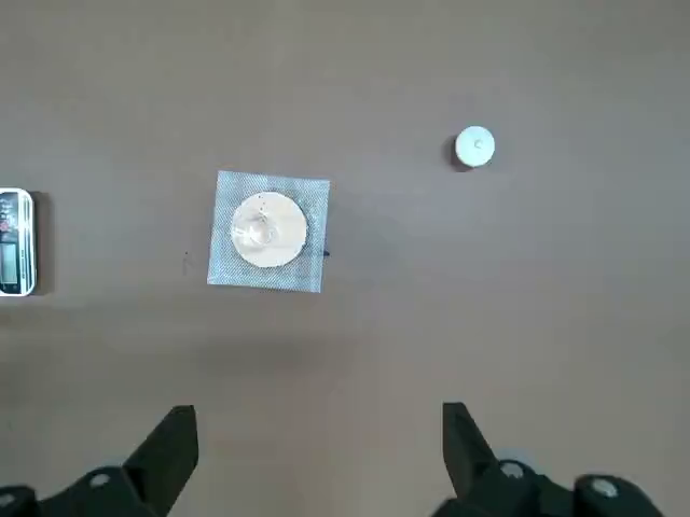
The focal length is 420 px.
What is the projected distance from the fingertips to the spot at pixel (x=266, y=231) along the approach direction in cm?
~30.4 centimetres
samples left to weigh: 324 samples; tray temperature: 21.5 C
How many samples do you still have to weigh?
324 samples
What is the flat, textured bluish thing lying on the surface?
It is a roughly square sheet with a fine woven-looking texture, like a piece of mesh or cloth.
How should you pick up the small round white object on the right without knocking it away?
Centre your open fingers around it, then close them slowly and gently on its sides.
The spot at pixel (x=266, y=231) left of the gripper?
yes
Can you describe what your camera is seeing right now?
I see a grey-brown surface from above, with a bluish textured square holding a white disc and a clear round item, a small round white object to the right, part of a device with a display at the left edge, and my two black gripper fingers at the bottom.
